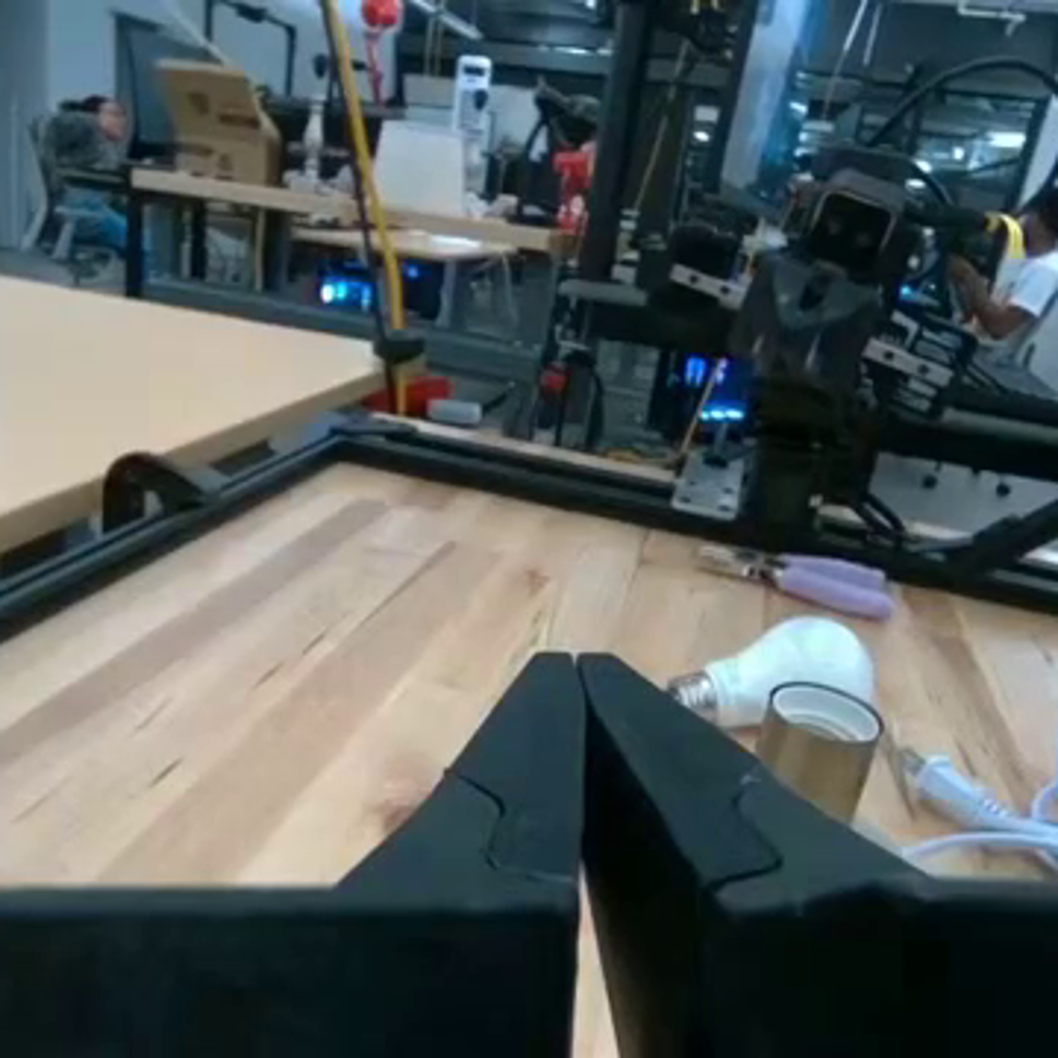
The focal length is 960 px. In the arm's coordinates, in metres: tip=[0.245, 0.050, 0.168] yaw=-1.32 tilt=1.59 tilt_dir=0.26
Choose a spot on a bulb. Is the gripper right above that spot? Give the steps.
Bulb: pixel (809, 650)
Where the gripper would land: below the picture
Error right in the picture ≈ 0.156 m
Error up in the picture ≈ 0.307 m
Picture right, in the arm's axes = (cos(yaw), sin(yaw)) = (cos(-1.32), sin(-1.32)) = (0.248, -0.969)
Picture up, in the arm's axes = (-sin(yaw), cos(yaw)) = (0.969, 0.248)
Move = error right × picture right + error up × picture up = 0.156 × (0.248, -0.969) + 0.307 × (0.969, 0.248) = (0.336, -0.075) m
Target = tip + move = (0.245, 0.050) + (0.336, -0.075) = (0.581, -0.025) m
Length of the move = √(0.336² + (-0.075)²) = 0.344 m
Lined up (within 0.02 m)? 0.344 ≥ 0.02, so no
